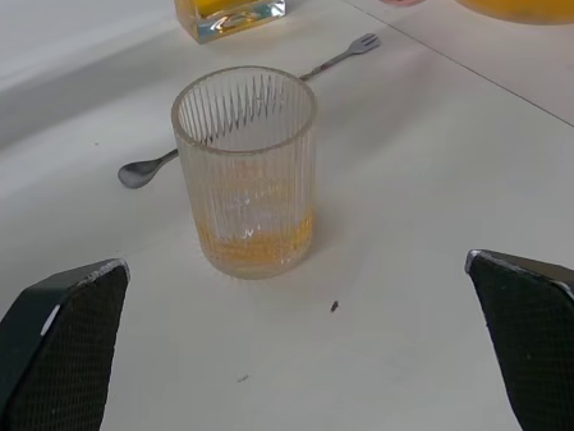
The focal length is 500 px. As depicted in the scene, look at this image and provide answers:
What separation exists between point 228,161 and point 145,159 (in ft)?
0.460

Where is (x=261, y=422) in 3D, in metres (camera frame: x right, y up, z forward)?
(-0.012, -0.094, 0.223)

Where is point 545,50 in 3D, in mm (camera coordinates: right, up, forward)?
(210, 134, 427)

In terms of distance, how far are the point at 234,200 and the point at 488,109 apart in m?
0.228

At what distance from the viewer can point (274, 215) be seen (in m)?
0.250

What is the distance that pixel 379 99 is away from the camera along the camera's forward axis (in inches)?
15.14

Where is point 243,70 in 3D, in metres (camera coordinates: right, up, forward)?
(-0.023, 0.074, 0.259)

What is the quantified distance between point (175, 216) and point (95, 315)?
0.229 m

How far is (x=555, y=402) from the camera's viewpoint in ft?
0.255

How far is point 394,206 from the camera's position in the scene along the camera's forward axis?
31.3cm

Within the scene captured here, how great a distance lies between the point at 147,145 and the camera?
352 millimetres

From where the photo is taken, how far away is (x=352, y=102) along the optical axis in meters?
0.382

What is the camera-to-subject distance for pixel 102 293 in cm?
8.6

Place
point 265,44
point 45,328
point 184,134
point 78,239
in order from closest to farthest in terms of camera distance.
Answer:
point 45,328 < point 184,134 < point 78,239 < point 265,44

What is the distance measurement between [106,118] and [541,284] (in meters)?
0.350

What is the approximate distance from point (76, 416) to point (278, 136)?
0.708ft

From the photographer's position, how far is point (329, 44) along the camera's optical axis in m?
0.439

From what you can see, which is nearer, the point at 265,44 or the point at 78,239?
the point at 78,239

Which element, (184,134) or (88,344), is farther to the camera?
(184,134)

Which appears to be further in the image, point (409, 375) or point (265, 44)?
point (265, 44)

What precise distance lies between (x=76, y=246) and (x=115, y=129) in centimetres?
10.9

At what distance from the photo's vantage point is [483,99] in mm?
384

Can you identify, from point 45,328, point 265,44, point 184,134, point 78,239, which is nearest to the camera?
point 45,328
